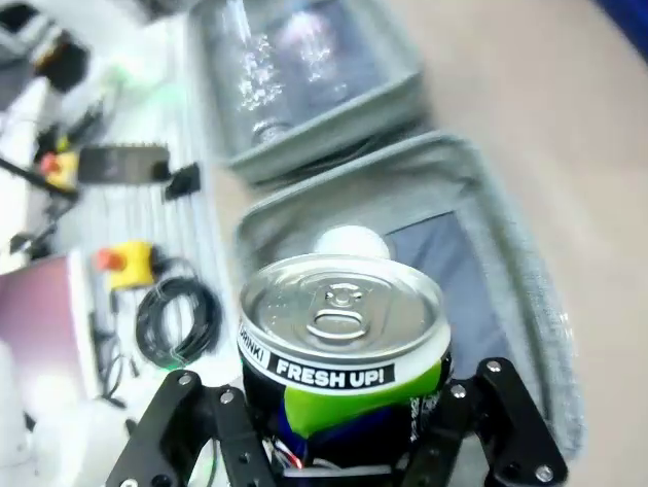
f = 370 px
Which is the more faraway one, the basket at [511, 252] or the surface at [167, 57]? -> surface at [167, 57]
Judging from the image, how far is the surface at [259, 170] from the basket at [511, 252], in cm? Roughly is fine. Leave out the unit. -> 23
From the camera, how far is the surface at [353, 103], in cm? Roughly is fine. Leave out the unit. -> 30
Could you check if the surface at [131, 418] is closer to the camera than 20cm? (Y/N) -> N
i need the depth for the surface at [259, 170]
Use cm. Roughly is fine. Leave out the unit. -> 34
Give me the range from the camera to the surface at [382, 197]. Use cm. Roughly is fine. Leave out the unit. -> 35
